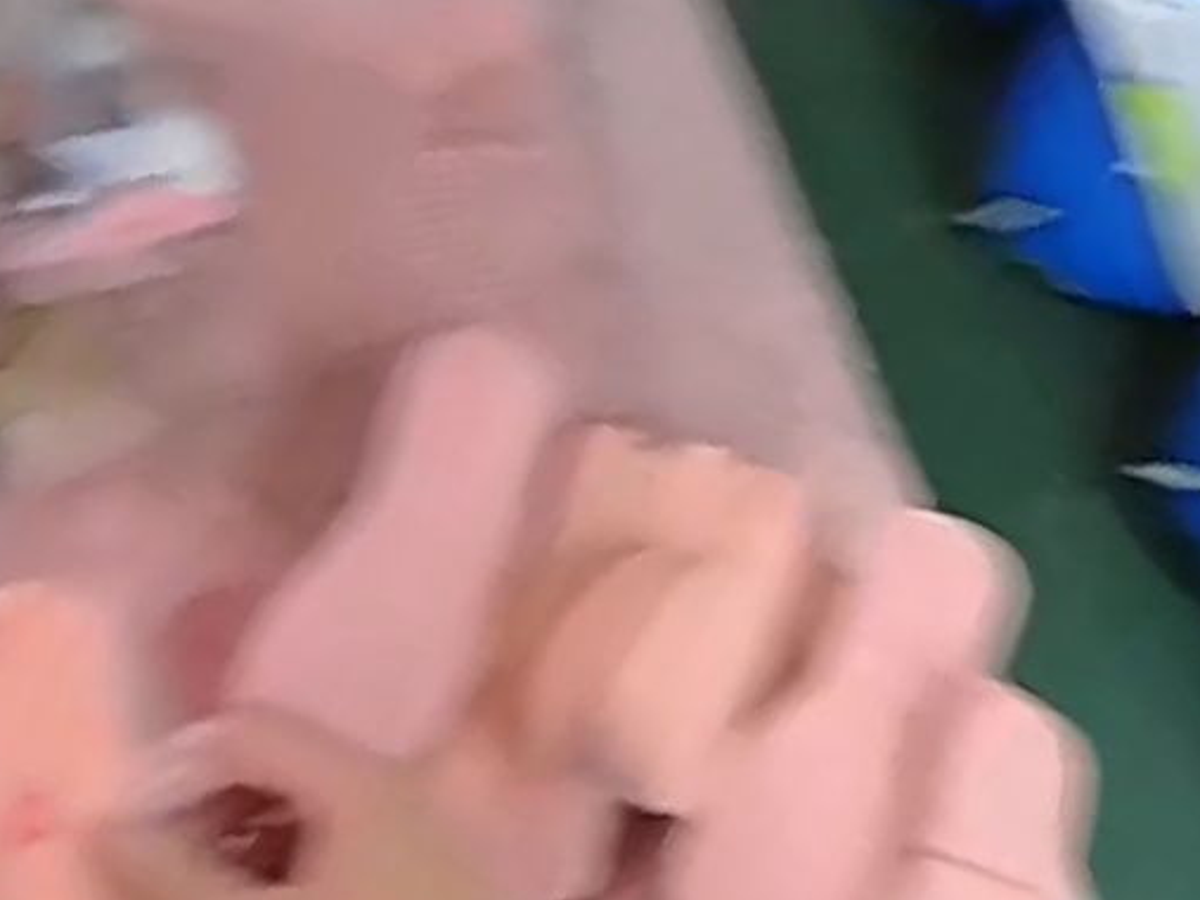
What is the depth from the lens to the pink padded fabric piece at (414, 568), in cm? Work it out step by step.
Edges: (503, 333), (323, 729)
True size parallel to the image plane ≈ 14.4 cm
Apparent size = √((503 − 323)² + (729 − 333)²) = 435 px
Focal length ≈ 1660 px
Depth = focal length × true size / apparent size = 1660 × 14.4 / 435 = 55.0 cm
